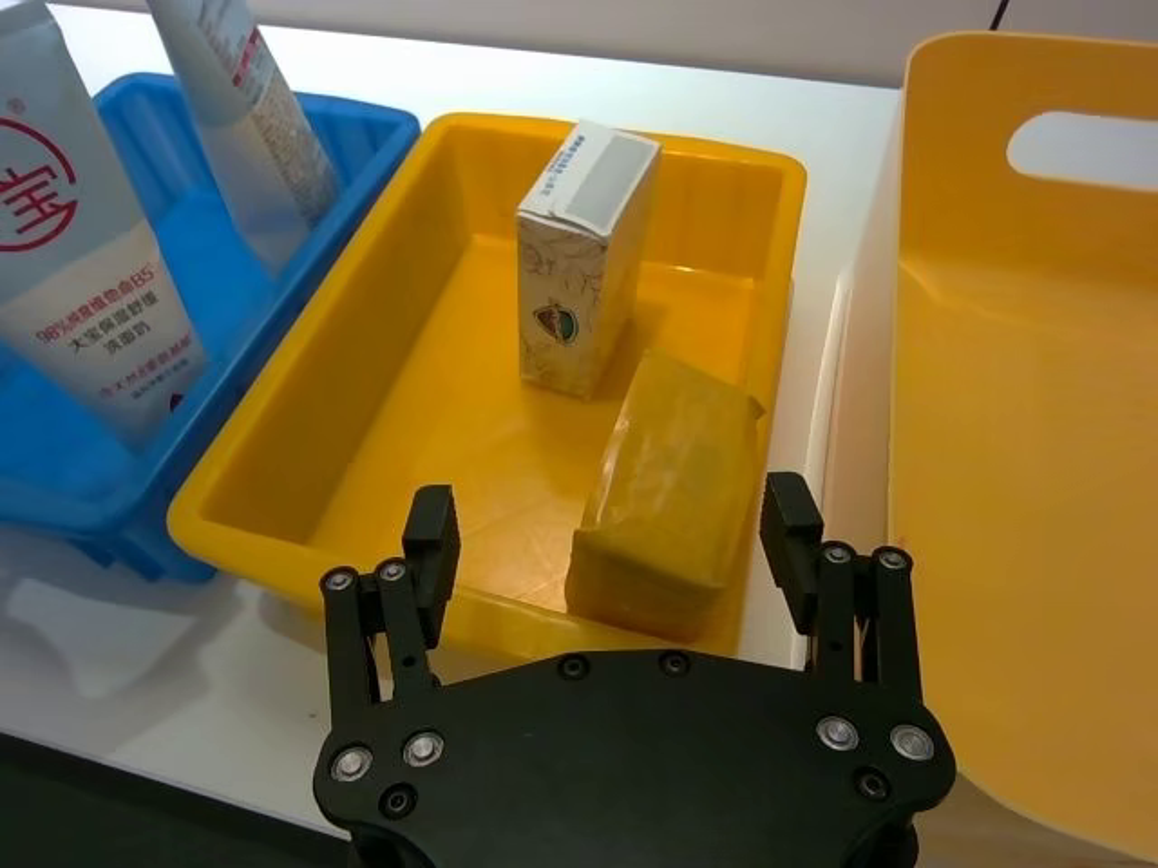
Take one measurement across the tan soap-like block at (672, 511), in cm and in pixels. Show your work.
Physical size ≈ 7.3 cm
Edges: (631, 627), (721, 379)
Apparent size = √((721 - 631)² + (627 - 379)²) = 264 px
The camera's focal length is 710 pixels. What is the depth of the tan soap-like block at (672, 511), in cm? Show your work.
Distance from the camera = focal length · physical size / apparent size = 710 · 7.3 / 264 = 19.6 cm
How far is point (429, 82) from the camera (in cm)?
50.1
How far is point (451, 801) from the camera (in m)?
0.099
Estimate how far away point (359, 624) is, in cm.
14.4
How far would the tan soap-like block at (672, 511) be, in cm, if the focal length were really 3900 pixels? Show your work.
Distance from the camera = focal length · physical size / apparent size = 3900 · 7.3 / 264 = 107.8 cm
